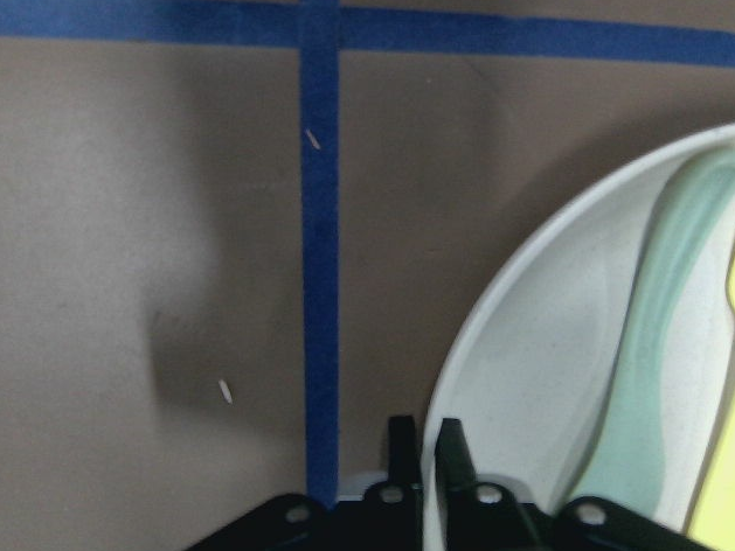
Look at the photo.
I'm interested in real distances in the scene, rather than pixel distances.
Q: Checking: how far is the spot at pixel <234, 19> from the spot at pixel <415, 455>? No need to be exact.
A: 11 cm
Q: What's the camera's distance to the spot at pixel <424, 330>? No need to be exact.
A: 17 cm
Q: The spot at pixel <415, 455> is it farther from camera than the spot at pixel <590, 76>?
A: nope
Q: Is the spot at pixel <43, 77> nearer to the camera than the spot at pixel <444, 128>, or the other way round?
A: the spot at pixel <43, 77>
